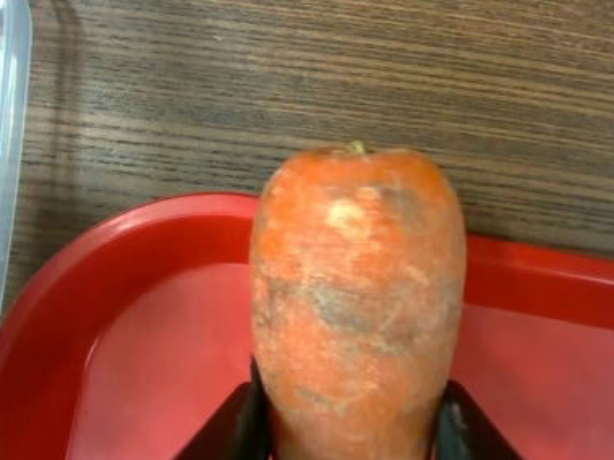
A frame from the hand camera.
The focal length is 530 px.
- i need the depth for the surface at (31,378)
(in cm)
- 12.2 cm
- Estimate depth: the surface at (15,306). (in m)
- 0.116 m
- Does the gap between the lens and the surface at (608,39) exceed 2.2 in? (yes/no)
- yes
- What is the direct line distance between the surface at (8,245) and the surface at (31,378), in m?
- 0.033 m
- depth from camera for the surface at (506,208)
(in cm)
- 12.6 cm
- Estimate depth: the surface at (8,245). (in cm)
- 13.3 cm
